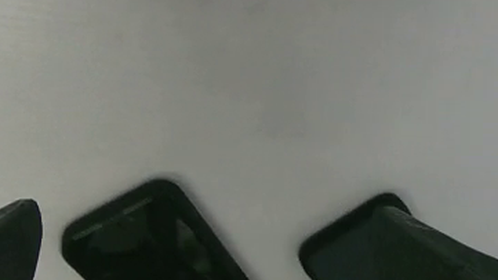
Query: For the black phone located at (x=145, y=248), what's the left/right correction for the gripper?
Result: Close to 37 millimeters to the left.
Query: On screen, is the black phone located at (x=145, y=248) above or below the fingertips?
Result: The black phone located at (x=145, y=248) appears below the fingertips in the camera image.
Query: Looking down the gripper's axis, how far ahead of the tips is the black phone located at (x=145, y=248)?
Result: 73 millimeters or so.
